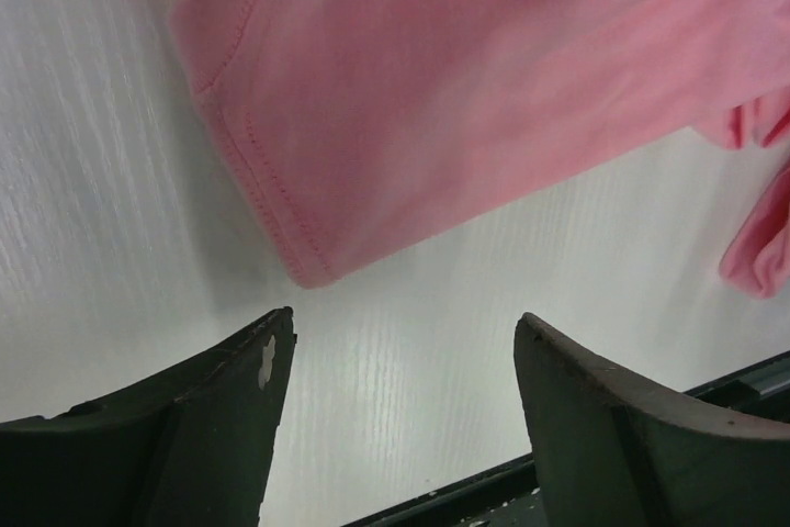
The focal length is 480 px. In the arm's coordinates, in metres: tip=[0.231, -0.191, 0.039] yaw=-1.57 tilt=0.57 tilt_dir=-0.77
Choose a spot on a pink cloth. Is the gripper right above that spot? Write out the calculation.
Pink cloth: at (399, 112)
Going straight down, the gripper lands at: (366, 282)
Gap right in the image ≈ 0.009 m
Gap up in the image ≈ 0.061 m
Image right, in the arm's axes = (cos(yaw), sin(yaw)) = (cos(-1.57), sin(-1.57)) = (0.001, -1.000)
Image up, in the arm's axes = (-sin(yaw), cos(yaw)) = (1.000, 0.001)
Move = gap right × image right + gap up × image up = 0.009 × (0.001, -1.000) + 0.061 × (1.000, 0.001) = (0.061, -0.009) m
Goal = tip + move = (0.231, -0.191) + (0.061, -0.009) = (0.292, -0.200) m
Distance to move = √(0.061² + (-0.009)²) = 0.062 m
Lined up (within 0.02 m)? 0.062 ≥ 0.02, so no
